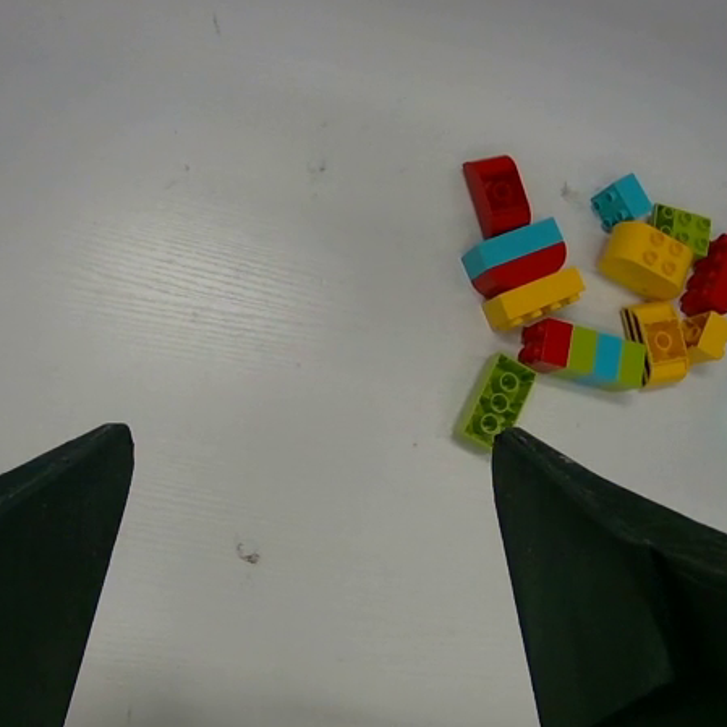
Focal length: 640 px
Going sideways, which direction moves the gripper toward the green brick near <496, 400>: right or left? right
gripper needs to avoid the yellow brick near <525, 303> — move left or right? left
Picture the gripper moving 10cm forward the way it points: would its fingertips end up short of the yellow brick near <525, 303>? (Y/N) Y
